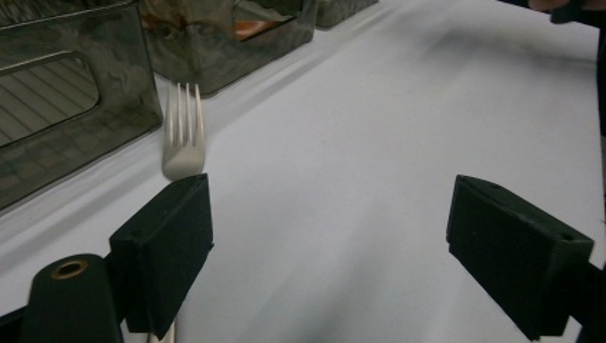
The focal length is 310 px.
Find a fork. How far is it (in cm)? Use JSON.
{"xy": [183, 126], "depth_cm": 20.5}
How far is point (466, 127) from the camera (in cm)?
24.3
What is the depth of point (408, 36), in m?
0.35
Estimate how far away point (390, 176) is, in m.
0.20
